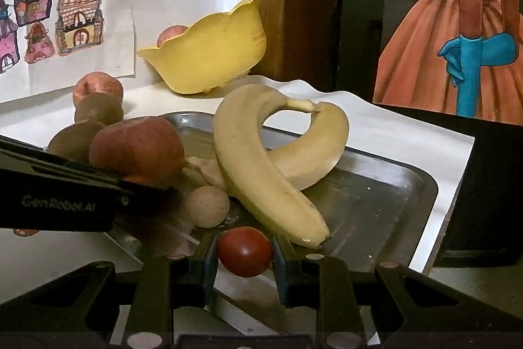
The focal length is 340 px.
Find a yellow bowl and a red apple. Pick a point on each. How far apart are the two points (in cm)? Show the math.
Yellow bowl: pixel (222, 48), depth ≈ 43.3 cm
Red apple: pixel (98, 80), depth ≈ 38.5 cm
Gap in the image plane ≈ 15.9 cm
Depth gap = 43.3 − 38.5 = 4.8 cm
Total distance = √(gap in the image plane² + depth gap²) = √(15.9² + 4.8²) = 16.6 cm
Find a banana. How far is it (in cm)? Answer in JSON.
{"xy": [252, 177], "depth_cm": 20.3}
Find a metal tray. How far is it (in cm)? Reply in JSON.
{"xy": [376, 204], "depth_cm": 23.8}
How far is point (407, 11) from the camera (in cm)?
68.7
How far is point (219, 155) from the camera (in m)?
0.219
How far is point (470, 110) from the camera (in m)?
0.761
